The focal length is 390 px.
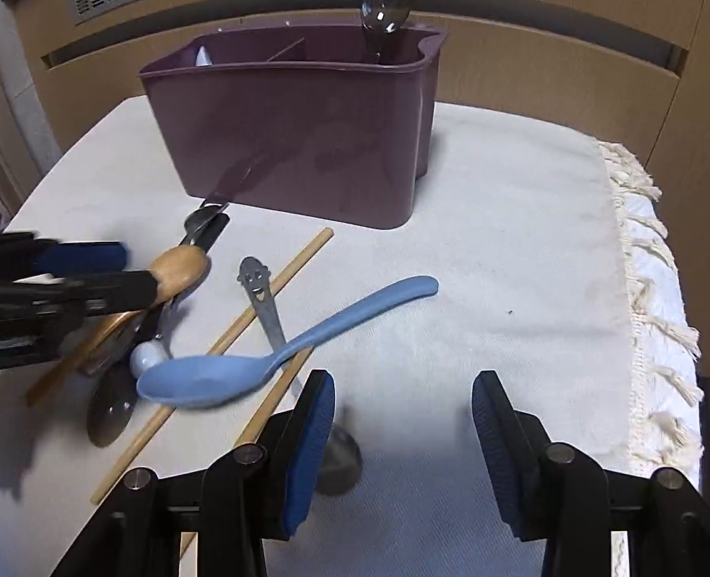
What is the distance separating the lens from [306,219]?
0.246m

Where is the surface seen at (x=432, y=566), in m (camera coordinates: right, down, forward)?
(0.027, 0.109, 0.121)

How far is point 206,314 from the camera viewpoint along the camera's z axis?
20.5 centimetres

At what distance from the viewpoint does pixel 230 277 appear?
0.220 m

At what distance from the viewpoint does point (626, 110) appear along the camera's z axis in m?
0.271

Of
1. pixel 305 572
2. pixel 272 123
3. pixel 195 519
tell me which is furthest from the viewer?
pixel 272 123

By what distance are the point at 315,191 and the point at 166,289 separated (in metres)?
0.105

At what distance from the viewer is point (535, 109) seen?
311mm

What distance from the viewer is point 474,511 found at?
0.433ft

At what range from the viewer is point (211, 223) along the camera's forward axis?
0.246 meters

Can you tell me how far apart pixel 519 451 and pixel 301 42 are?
257mm

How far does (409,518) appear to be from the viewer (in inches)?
5.29

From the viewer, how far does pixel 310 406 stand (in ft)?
0.331

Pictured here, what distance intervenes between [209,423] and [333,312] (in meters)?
0.085

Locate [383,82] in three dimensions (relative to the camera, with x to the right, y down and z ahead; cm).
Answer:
(1.1, -9.3, 15.7)

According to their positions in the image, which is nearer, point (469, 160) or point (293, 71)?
point (293, 71)

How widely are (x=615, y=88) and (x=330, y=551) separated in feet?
1.326

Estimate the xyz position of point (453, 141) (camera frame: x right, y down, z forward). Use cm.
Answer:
(7.9, -12.1, 29.3)

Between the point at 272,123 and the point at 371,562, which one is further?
the point at 272,123

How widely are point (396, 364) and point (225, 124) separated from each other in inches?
6.55

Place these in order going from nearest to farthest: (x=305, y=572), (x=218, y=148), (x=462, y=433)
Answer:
(x=305, y=572), (x=462, y=433), (x=218, y=148)

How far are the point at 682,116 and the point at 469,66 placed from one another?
22.2 cm

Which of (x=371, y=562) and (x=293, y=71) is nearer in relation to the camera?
(x=371, y=562)
